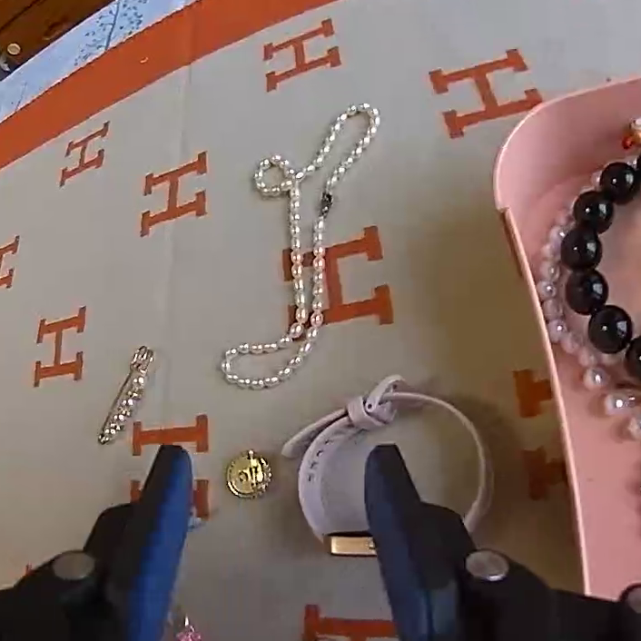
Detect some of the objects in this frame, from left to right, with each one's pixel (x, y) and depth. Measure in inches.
gold round pendant: [249, 475]; 8.6 in
pearl necklace: [273, 176]; 10.6 in
white wristwatch: [331, 494]; 7.9 in

